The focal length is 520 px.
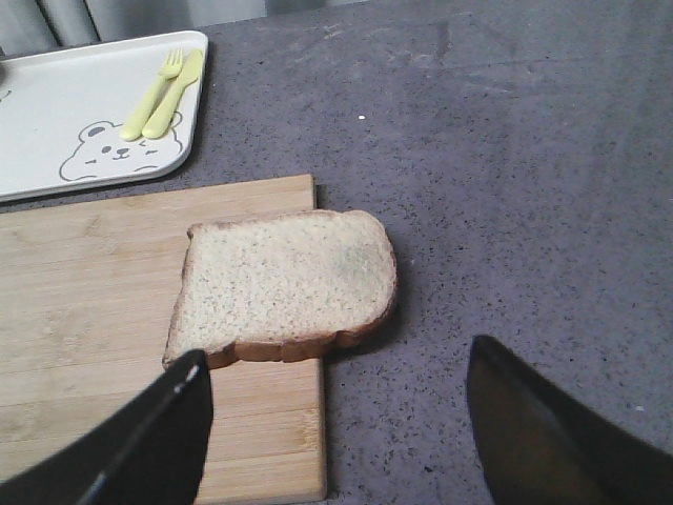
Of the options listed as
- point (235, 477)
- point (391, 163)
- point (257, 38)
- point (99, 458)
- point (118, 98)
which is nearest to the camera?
point (99, 458)

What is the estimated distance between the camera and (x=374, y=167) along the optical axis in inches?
17.07

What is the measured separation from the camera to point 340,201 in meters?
0.412

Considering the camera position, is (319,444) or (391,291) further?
(391,291)

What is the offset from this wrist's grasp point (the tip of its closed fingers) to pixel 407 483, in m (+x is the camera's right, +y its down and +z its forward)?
(0.035, 0.091, 0.147)

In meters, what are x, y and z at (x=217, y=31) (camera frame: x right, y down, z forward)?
(-0.144, -0.261, 0.649)

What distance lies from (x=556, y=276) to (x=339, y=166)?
194mm

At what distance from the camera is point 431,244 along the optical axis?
0.369 m

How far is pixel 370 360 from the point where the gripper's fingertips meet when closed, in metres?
0.203

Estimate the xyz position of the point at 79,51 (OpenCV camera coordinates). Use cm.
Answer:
(-30.5, -22.8, 62.9)

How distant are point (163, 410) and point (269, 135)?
0.417 meters

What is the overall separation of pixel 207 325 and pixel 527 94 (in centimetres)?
35.3

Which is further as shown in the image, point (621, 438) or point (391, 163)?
point (391, 163)

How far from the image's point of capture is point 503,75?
0.500 meters

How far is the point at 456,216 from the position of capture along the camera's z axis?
0.384m

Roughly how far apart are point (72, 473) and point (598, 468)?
0.069 meters

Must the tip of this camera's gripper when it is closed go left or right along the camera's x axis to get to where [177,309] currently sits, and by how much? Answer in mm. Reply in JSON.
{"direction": "left", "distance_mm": 98}

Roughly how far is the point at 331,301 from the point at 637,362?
0.571ft

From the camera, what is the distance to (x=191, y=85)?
0.554 m

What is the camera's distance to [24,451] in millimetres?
286

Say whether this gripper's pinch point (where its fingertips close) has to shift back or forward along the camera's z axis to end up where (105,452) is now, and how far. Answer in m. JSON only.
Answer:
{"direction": "back", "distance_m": 0.041}

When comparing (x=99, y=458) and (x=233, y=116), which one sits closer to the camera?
(x=99, y=458)

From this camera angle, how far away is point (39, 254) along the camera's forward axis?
0.390 meters

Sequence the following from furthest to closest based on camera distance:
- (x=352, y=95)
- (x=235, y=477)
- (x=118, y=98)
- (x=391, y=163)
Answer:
(x=118, y=98) > (x=352, y=95) > (x=391, y=163) > (x=235, y=477)

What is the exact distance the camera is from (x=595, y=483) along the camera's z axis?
64 millimetres

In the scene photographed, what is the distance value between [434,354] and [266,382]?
0.101 m

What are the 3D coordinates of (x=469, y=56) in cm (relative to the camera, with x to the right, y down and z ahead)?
(13.9, -18.8, 53.2)
